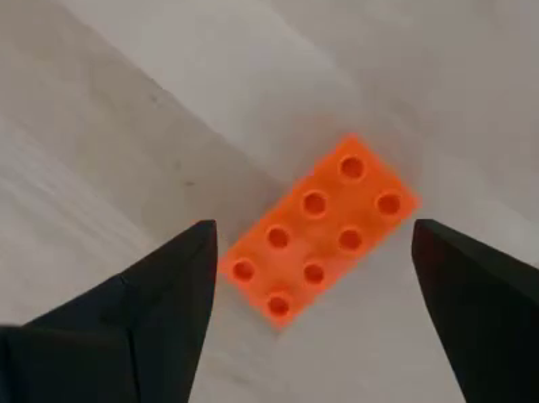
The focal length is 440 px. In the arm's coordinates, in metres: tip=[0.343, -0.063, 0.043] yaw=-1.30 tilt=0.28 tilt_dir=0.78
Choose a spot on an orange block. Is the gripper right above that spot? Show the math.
Orange block: at (350, 202)
Going straight down, the gripper lands at: (319, 212)
Gap right in the image ≈ 0.009 m
Gap up in the image ≈ 0.003 m
Image right, in the arm's axes = (cos(yaw), sin(yaw)) = (cos(-1.30), sin(-1.30)) = (0.267, -0.964)
Image up, in the arm's axes = (-sin(yaw), cos(yaw)) = (0.964, 0.267)
Move = gap right × image right + gap up × image up = 0.009 × (0.267, -0.964) + 0.003 × (0.964, 0.267) = (0.005, -0.008) m
New position = tip + move = (0.343, -0.063) + (0.005, -0.008) = (0.348, -0.071) m
Length of the move = √(0.005² + (-0.008)²) = 0.009 m
Lined up (within 0.02 m)? 0.009 < 0.02, so yes
